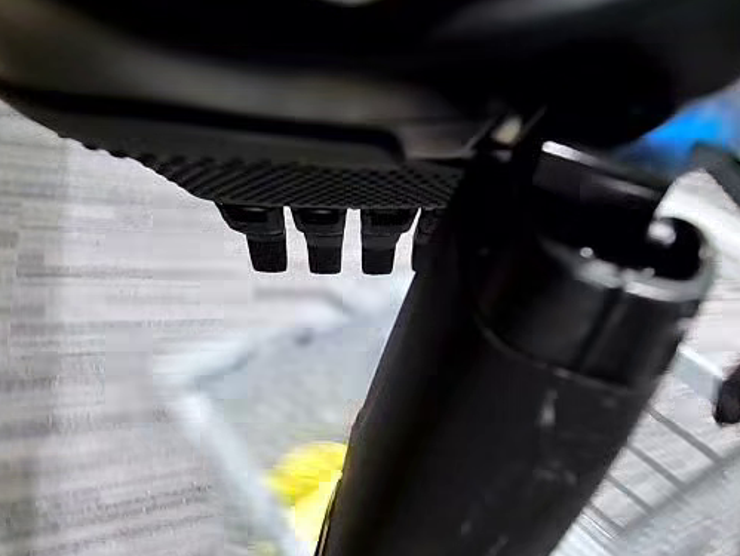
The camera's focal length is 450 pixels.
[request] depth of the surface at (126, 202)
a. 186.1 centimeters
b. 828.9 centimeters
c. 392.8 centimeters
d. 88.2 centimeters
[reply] d
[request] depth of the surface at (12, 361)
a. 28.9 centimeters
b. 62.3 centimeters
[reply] b
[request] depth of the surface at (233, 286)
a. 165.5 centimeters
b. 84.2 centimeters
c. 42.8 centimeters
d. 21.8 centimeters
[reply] b
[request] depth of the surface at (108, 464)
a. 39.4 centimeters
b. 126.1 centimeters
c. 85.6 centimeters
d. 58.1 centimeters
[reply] d
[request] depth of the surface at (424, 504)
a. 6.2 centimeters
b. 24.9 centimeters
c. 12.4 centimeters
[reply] a
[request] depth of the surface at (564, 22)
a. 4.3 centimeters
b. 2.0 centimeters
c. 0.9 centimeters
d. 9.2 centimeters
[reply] a
